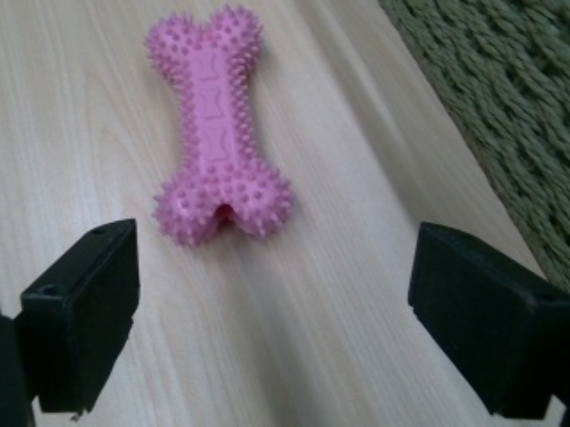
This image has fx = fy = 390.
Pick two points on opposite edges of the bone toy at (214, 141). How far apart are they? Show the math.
True size ~ 9.6 cm
Opposite edges: (197, 24), (226, 221)
Apparent size = sqrt((226 - 197)**2 + (221 - 24)**2) = 199 px
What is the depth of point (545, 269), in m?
0.16
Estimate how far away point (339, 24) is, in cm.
21.4
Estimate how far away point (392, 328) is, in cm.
16.2
